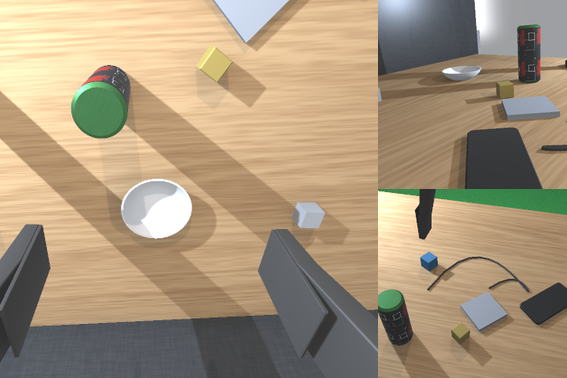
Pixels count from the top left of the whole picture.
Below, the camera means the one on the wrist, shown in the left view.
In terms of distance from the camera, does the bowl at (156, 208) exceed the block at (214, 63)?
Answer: Yes.
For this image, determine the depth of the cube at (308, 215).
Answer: 49.5 cm.
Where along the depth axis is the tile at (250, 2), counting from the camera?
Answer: 35.6 cm.
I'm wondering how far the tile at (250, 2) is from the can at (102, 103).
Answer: 22.1 cm.
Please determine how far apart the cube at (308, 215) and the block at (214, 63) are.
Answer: 28.2 cm.
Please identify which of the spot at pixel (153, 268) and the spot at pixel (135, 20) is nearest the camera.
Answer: The spot at pixel (135, 20).
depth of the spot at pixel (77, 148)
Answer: 41.0 cm.
